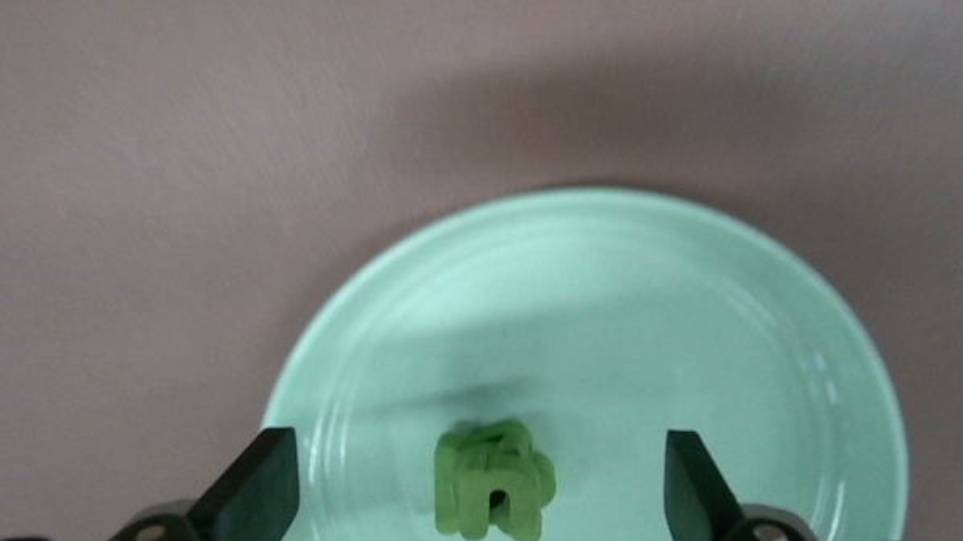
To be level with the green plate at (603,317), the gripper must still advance 42 mm.
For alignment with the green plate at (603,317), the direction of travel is right.
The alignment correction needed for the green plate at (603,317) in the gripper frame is 37 mm to the right and 30 mm up.
